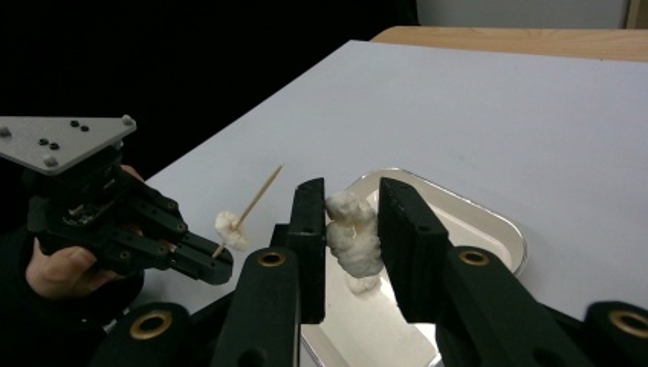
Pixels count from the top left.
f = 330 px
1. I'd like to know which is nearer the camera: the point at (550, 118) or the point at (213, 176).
the point at (550, 118)
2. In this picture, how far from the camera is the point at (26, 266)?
23.9 centimeters
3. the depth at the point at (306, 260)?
7.4 centimeters
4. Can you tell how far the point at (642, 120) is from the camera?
25.3 centimeters
